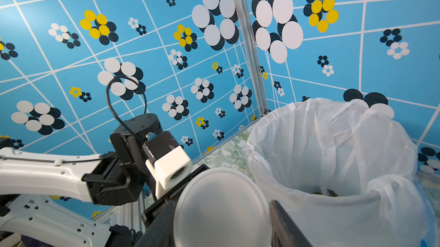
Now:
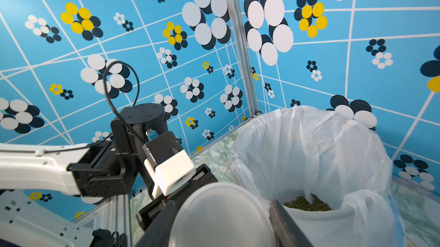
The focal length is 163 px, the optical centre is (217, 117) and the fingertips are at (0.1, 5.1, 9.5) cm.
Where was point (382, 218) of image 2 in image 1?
[410, 201]
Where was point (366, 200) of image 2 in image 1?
[392, 184]
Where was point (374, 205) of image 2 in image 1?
[401, 189]
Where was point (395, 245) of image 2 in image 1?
[426, 228]
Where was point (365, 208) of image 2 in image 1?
[391, 191]
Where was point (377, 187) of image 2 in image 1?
[403, 172]
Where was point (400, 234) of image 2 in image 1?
[431, 217]
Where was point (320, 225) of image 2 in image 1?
[344, 210]
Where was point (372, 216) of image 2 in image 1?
[399, 200]
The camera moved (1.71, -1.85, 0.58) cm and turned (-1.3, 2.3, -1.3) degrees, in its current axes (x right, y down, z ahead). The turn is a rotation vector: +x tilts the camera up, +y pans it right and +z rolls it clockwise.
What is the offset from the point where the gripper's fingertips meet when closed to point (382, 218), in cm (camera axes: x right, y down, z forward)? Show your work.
Match in image 1: (410, 201)
Lens distortion: small, but non-square pixels can throw off triangulation
Estimated depth ≈ 18.3 cm
Right of the camera ≈ 18.5 cm
Down from the camera ≈ 10.6 cm
From the fingertips = (right, down, depth) − fingertips = (18.5, 10.6, 18.3) − (0.1, 5.1, 9.5) = (18.4, 5.5, 8.8) cm
Between the fingers? no
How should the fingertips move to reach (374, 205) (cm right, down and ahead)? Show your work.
Match in image 1: (401, 189)
Lens distortion: small
Without the rotation = (401, 189) rotated by (1.3, -2.3, 1.3) degrees = (384, 186)
Parallax in y = 186 − 205 = -19 px
Pixels from centre = 186 − 117 = 69 px
Depth = (focal length × move down − pixels from centre × move ahead) ÷ parallax = (163 × (-1.85) − 69 × 0.58) ÷ (-19) = (-301.55 − 40.02) ÷ (-19) = -341.57 ÷ (-19) = 18.0 cm
Right of the camera ≈ 17.4 cm
Down from the camera ≈ 9.1 cm
From the fingertips = (right, down, depth) − fingertips = (17.4, 9.1, 18.0) − (0.1, 5.1, 9.5) = (17.3, 4.0, 8.5) cm
Between the fingers? no
